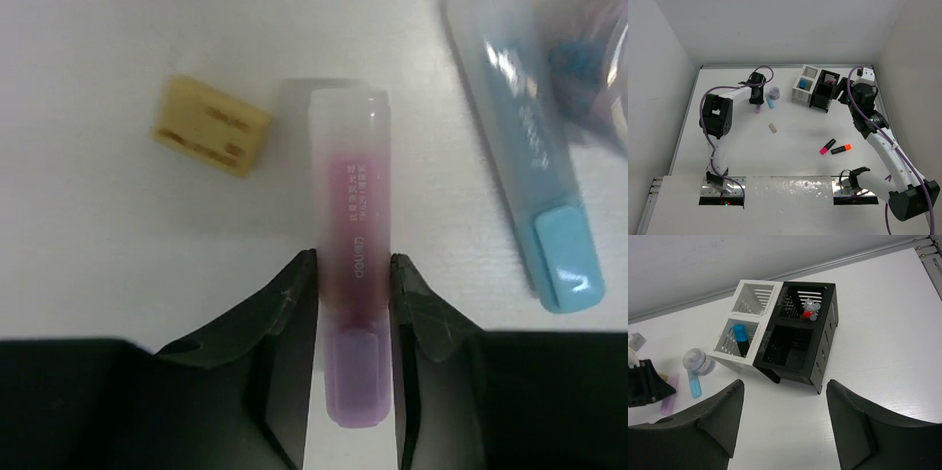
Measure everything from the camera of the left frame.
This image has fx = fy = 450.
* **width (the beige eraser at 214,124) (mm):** 23
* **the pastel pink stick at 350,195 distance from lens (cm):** 12.8
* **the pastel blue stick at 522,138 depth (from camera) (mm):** 142
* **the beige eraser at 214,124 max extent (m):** 0.034
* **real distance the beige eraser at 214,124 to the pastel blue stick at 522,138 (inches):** 3.9
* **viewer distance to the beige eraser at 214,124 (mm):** 142
